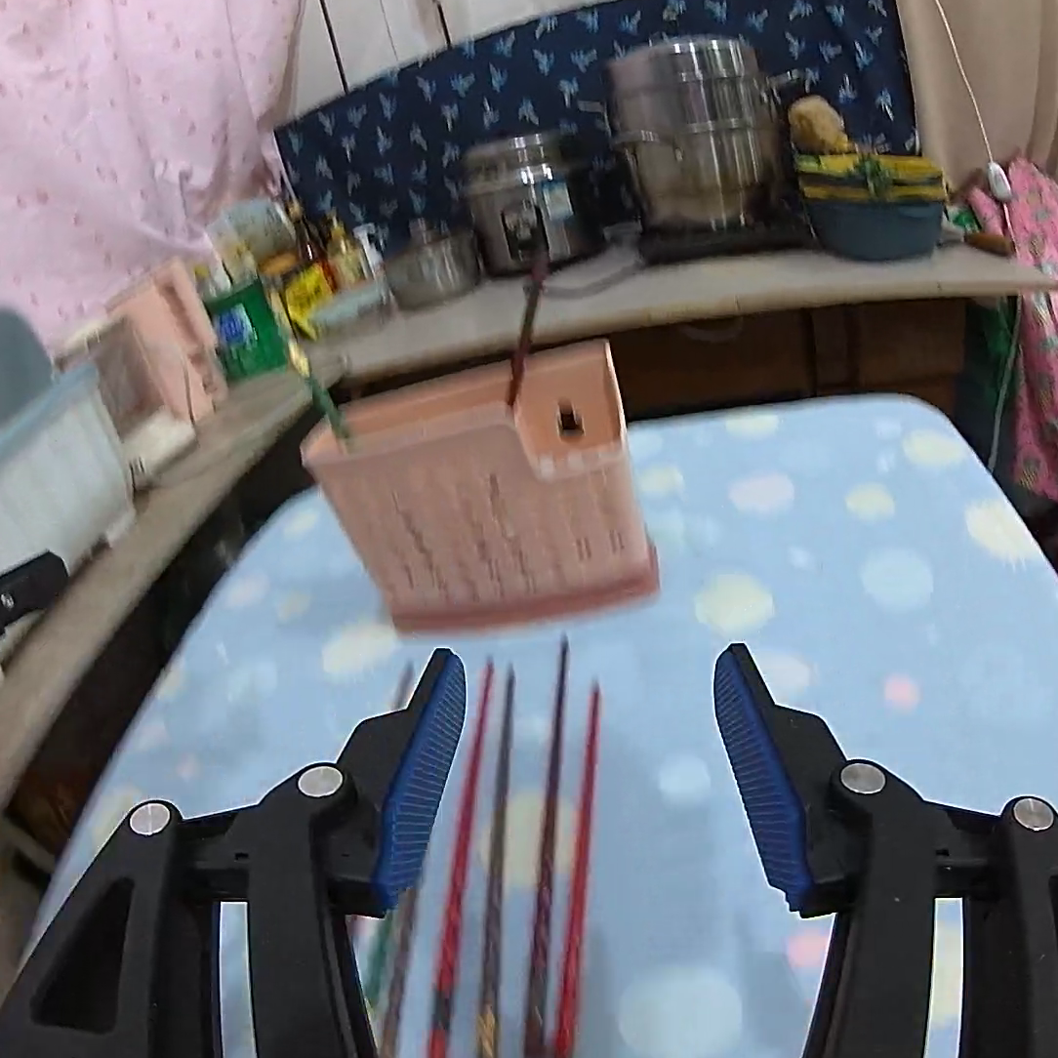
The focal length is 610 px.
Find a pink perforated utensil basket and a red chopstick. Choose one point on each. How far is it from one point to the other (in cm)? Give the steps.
Pink perforated utensil basket: pixel (479, 512), depth ≈ 33.9 cm
Red chopstick: pixel (447, 970), depth ≈ 20.6 cm
Difference in the image plane ≈ 20.2 cm
Depth difference = 33.9 − 20.6 = 13.3 cm
Distance = √(difference in the image plane² + depth difference²) = √(20.2² + 13.3²) = 24.2 cm
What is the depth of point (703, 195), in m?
0.847
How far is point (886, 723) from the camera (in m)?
0.261
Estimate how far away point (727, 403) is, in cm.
93.9
